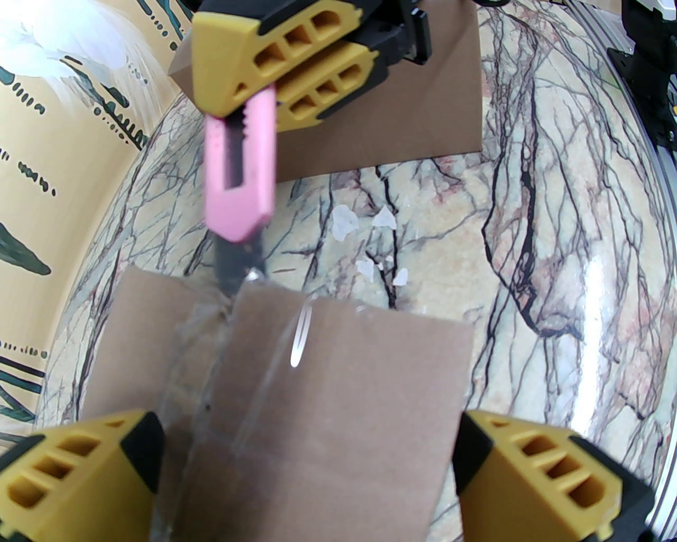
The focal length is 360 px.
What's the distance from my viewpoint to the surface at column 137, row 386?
9.9 centimetres
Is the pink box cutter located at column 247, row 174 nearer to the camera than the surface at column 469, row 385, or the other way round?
the pink box cutter located at column 247, row 174
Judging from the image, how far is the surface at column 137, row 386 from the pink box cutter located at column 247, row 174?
7.8 centimetres
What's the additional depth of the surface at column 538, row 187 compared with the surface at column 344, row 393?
17.1 centimetres
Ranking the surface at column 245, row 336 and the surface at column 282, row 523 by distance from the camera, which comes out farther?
the surface at column 245, row 336
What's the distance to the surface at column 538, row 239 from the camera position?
23.4 centimetres
